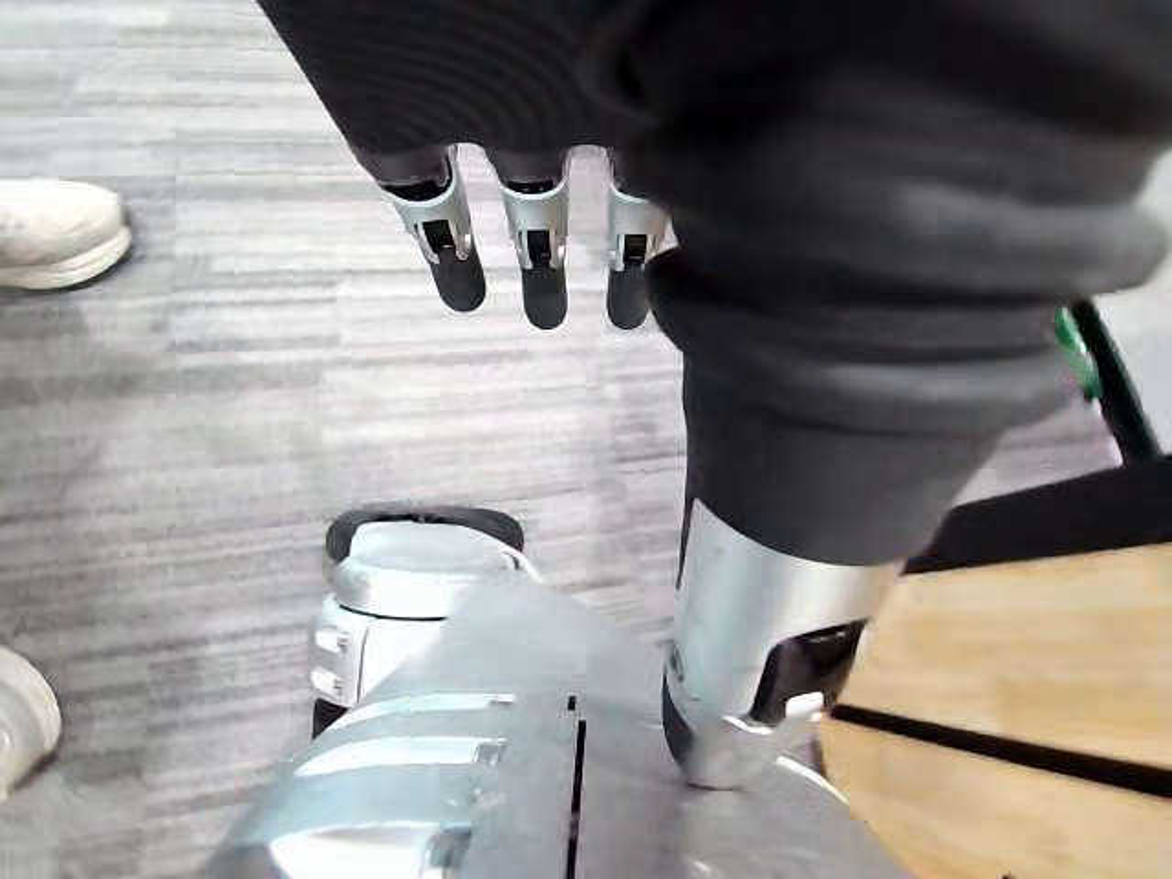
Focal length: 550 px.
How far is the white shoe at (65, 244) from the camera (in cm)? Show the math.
True size ≈ 11.6 cm
Edges: (65, 182), (65, 286)
Apparent size = 286 − 182 = 104 px
Depth = focal length × true size ÷ apparent size = 550 × 11.6 ÷ 104 = 61.3 cm
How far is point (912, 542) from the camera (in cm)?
6.8
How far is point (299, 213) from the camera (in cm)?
68.0
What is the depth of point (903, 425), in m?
0.06
